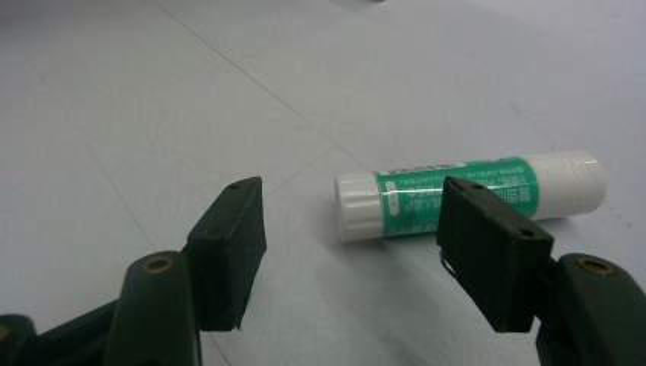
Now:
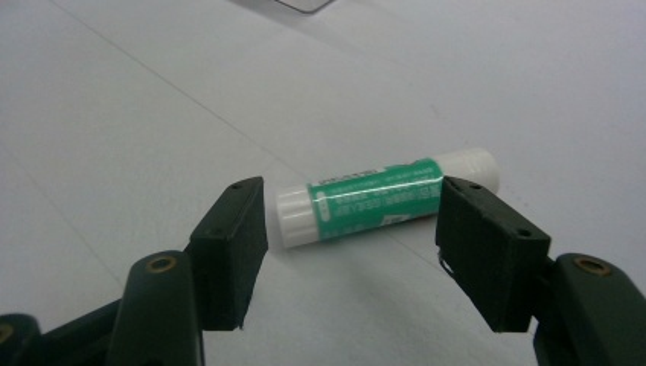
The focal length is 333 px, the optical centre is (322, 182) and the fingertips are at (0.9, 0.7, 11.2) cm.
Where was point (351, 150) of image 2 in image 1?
[418, 143]
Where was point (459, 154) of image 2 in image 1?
[556, 156]
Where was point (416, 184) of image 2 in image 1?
[503, 184]
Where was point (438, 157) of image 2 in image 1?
[529, 157]
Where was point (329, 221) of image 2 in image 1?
[398, 216]
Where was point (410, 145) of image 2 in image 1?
[486, 143]
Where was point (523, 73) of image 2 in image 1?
[624, 76]
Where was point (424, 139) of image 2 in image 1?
[503, 138]
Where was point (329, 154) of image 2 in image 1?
[394, 146]
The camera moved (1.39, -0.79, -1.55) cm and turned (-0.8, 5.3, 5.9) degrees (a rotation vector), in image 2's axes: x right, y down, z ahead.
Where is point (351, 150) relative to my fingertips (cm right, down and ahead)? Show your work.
In image 1: (418, 143)
Lens distortion: small
Corrected for the turn = (418, 143) rotated by (0.8, -5.3, -5.9) degrees = (381, 131)
Shift in x = 381 − 351 = 30 px
Pixels from centre = 381 − 322 = 59 px
Depth = (focal length × move right − pixels from centre × move ahead) ÷ shift = (333 × 1.39 − 59 × (-1.55)) ÷ 30 = (462.87 − (-91.45)) ÷ 30 = 554.32 ÷ 30 = 18.5 cm
Right of the camera = (x − centre x) × depth ÷ focal length = (351 − 322) × 18.5 ÷ 333 = 1.6 cm
Down from the camera = (y − centre y) × depth ÷ focal length = (150 − 182) × 18.5 ÷ 333 = -1.8 cm
Offset = (right, down, depth) − fingertips = (1.6, -1.8, 18.5) − (0.9, 0.7, 11.2) = (0.7, -2.5, 7.3) cm
If I closed now, would that point be between the fingertips? no
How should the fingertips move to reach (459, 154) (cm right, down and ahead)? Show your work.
In image 1: (556, 156)
Lens distortion: small
Corrected for the turn = (556, 156) rotated by (0.8, -5.3, -5.9) degrees = (509, 132)
Shift in x = 509 − 459 = 50 px
Pixels from centre = 509 − 322 = 187 px
Depth = (focal length × move right − pixels from centre × move ahead) ÷ shift = (333 × 1.39 − 187 × (-1.55)) ÷ 50 = (462.87 − (-289.85)) ÷ 50 = 752.72 ÷ 50 = 15.1 cm
Right of the camera = (x − centre x) × depth ÷ focal length = (459 − 322) × 15.1 ÷ 333 = 6.2 cm
Down from the camera = (y − centre y) × depth ÷ focal length = (154 − 182) × 15.1 ÷ 333 = -1.3 cm
Offset = (right, down, depth) − fingertips = (6.2, -1.3, 15.1) − (0.9, 0.7, 11.2) = (5.3, -2.0, 3.9) cm
If I closed now, would that point be between the fingertips? no
